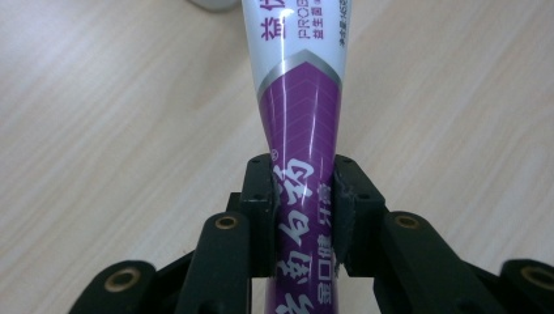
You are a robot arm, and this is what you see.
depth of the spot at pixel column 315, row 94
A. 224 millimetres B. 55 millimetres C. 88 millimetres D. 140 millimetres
C
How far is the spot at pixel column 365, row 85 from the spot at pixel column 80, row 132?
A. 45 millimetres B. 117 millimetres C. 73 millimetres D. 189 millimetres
D
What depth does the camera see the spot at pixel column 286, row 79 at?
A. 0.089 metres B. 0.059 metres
A
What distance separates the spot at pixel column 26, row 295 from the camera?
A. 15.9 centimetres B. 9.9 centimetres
A
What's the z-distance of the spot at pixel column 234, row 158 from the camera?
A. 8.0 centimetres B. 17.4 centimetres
B
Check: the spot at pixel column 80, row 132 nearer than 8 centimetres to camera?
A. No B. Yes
A
